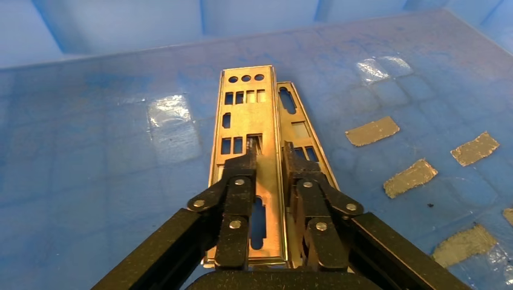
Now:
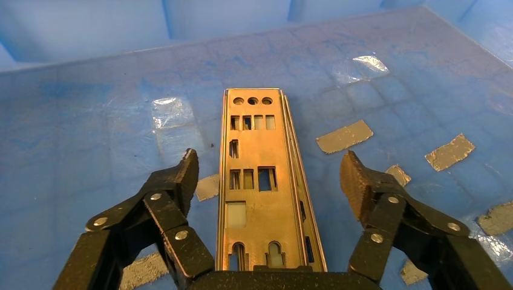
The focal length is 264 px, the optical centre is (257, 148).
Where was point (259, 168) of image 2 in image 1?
moved
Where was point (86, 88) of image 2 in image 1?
[127, 79]
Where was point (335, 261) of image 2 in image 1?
hidden
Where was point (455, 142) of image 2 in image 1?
[479, 139]
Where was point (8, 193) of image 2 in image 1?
[63, 173]
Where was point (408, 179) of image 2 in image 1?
[435, 173]
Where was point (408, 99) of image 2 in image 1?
[432, 97]
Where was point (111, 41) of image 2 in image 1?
[148, 36]
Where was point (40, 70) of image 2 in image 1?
[83, 62]
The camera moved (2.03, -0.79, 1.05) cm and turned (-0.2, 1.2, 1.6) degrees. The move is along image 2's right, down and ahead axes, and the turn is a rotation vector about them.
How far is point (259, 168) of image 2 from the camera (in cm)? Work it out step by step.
In image 1: it moved, so can't triangulate
Estimated depth: about 16.9 cm
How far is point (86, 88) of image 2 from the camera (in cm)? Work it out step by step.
In image 1: (127, 79)
Lens distortion: small
Corrected for the turn = (127, 79) rotated by (0.2, -1.2, -1.6) degrees = (118, 81)
Disparity in x = 118 - 86 = 32 px
Pixels from centre = 118 - 257 = -139 px
Depth = (focal length * move right - pixels from centre * move ahead) / disparity = (264 * 2.03 - (-139) * 1.05) / 32 = (535.92 - (-145.95)) / 32 = 681.87 / 32 = 21.3 cm
